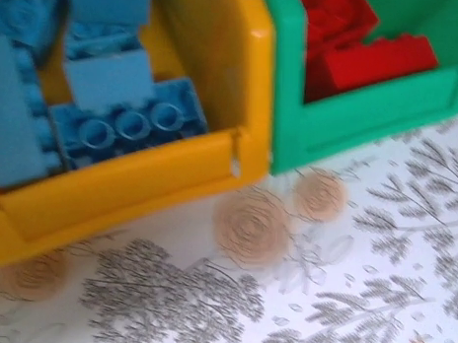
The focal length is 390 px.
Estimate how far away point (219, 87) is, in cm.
17.0
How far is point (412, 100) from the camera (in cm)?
18.5
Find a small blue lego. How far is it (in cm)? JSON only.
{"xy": [93, 6], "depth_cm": 16.6}
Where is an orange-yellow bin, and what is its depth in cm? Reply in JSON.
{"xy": [211, 35], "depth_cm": 16.2}
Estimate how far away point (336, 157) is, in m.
0.22
